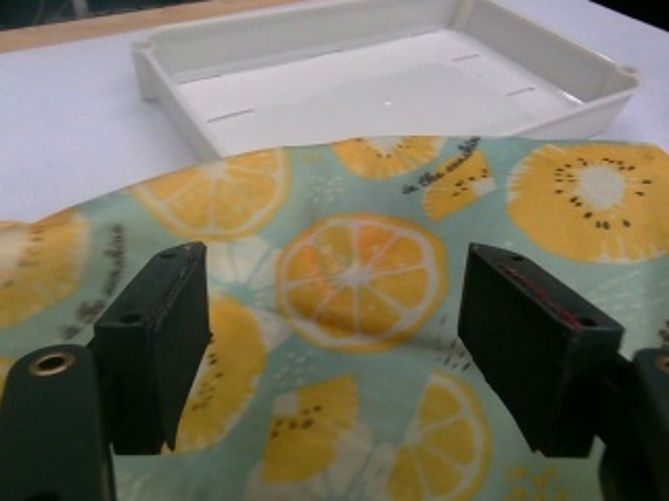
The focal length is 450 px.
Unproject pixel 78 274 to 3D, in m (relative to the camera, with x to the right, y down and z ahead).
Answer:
(-0.070, 0.007, 0.117)

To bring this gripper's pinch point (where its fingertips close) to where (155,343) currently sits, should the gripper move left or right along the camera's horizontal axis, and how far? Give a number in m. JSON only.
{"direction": "left", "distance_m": 0.027}

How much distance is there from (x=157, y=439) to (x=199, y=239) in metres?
0.078

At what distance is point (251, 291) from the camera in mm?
142

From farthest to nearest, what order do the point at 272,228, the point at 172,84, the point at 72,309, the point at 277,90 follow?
the point at 277,90
the point at 172,84
the point at 272,228
the point at 72,309

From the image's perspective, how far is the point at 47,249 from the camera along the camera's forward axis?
0.111 m

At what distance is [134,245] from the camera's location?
0.412 ft

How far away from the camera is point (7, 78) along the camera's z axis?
30.3cm

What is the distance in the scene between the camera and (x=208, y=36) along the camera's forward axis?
0.327 metres

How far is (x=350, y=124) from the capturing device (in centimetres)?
32.1

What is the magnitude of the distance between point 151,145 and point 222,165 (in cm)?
16.0

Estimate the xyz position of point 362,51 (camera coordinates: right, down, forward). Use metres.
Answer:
(0.024, -0.176, 0.401)

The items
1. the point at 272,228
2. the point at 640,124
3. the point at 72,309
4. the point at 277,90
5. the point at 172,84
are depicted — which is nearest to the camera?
the point at 72,309

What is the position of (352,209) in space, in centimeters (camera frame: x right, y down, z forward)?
(0.6, -1.4, 15.6)

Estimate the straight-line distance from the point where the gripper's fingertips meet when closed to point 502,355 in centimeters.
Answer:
4.3

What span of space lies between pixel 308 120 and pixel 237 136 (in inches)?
2.16

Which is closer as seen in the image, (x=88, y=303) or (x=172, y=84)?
(x=88, y=303)

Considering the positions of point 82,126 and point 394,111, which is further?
point 394,111

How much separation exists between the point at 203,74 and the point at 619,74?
0.308 meters

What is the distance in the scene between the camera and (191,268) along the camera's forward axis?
0.284 ft

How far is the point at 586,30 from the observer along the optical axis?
0.506m

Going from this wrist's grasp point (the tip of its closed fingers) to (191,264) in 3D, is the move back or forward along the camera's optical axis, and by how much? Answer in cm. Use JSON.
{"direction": "back", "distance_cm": 2.5}

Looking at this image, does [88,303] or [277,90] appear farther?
[277,90]

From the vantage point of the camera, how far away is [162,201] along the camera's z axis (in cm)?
13.1

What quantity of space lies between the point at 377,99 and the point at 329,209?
221mm

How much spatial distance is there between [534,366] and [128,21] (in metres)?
0.483

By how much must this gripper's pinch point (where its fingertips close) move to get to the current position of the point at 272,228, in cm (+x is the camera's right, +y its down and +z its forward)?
(-2.0, -1.4, 3.6)
